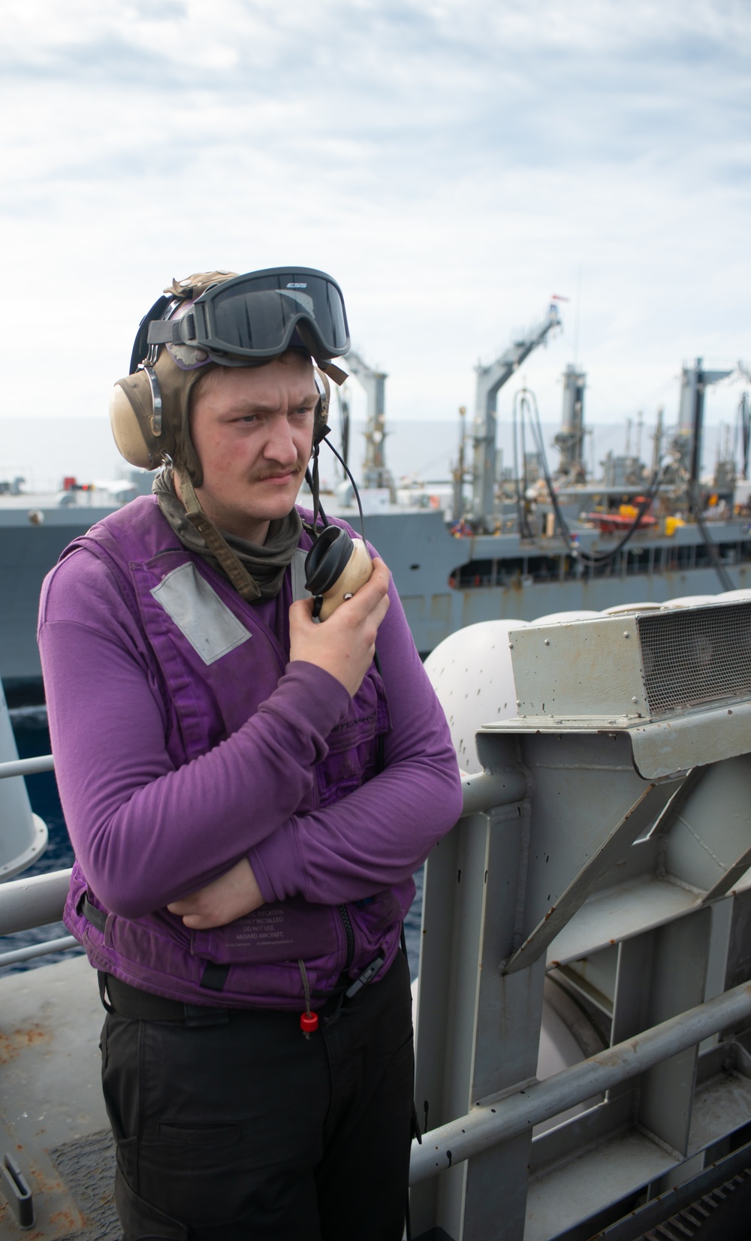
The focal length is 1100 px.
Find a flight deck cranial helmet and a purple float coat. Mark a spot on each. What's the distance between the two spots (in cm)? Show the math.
Flight deck cranial helmet: at (221, 342), depth ≈ 103.3 cm
Purple float coat: at (230, 774), depth ≈ 97.9 cm
Offset in the image plane ≈ 39.7 cm
Depth offset = 103.3 - 97.9 = 5.4 cm
Distance = √(offset in the image plane² + depth offset²) = √(39.7² + 5.4²) = 40.1 cm
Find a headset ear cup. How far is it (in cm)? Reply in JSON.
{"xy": [134, 421], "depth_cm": 109.4}
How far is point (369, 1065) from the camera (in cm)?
115.0
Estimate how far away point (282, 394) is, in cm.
108.6
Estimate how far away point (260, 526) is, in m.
1.156
